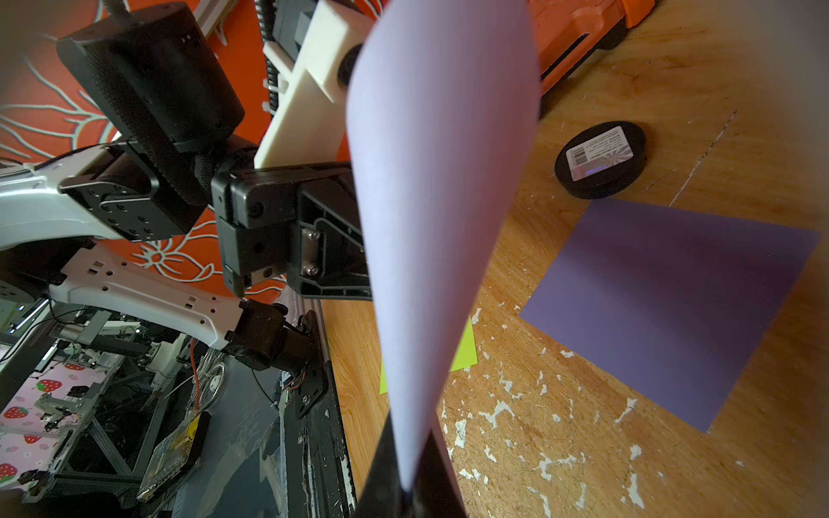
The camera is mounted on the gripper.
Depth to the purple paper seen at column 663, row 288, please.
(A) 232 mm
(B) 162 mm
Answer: (A) 232 mm
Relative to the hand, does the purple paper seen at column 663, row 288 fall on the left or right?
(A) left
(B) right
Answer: (B) right
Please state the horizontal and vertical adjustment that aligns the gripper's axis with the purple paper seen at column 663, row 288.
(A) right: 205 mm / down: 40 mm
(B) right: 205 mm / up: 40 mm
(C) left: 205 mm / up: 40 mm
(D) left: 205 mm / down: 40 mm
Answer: (A) right: 205 mm / down: 40 mm
